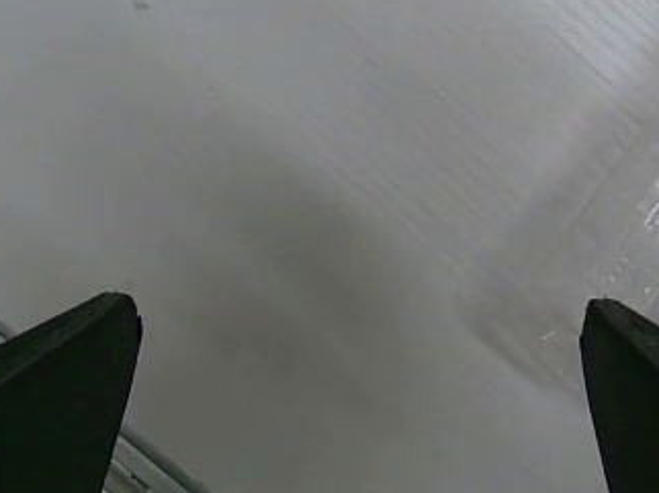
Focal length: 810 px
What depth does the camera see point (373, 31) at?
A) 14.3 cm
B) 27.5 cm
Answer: B)
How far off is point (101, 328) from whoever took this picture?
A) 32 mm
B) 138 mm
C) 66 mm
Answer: B)
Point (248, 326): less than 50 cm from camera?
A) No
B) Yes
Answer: B)
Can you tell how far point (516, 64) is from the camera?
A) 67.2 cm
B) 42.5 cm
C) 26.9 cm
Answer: C)
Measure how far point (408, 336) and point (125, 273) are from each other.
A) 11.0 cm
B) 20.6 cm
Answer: A)
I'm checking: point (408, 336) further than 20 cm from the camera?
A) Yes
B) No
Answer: A)
